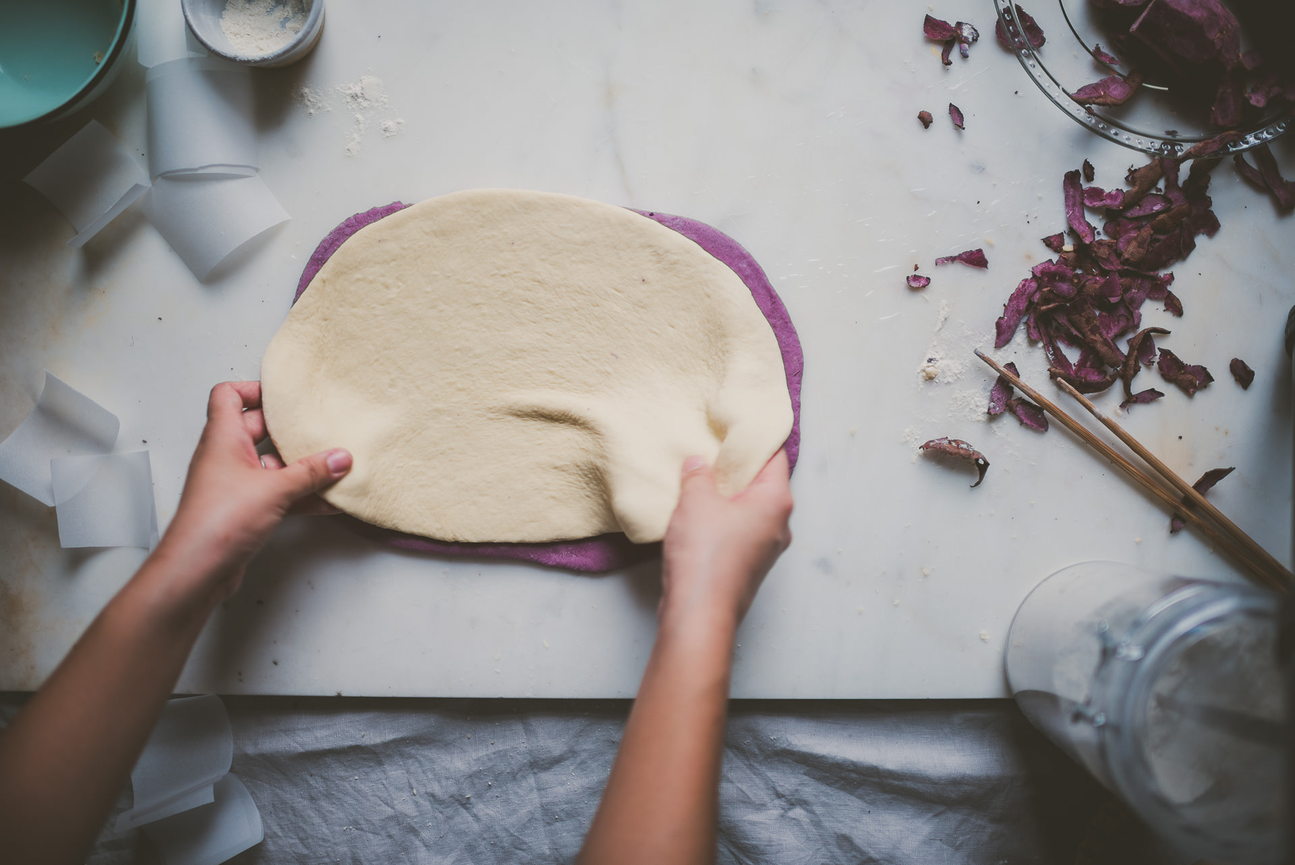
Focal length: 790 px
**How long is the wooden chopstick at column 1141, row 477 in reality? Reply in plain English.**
The maximum extent of the wooden chopstick at column 1141, row 477 is roughly 22 centimeters.

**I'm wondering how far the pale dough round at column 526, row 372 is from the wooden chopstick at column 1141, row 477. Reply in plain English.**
The real-world distance between the wooden chopstick at column 1141, row 477 and the pale dough round at column 526, row 372 is approximately 36 centimeters.

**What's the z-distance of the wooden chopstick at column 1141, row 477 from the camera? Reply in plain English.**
The wooden chopstick at column 1141, row 477 is at a depth of 46 centimeters.

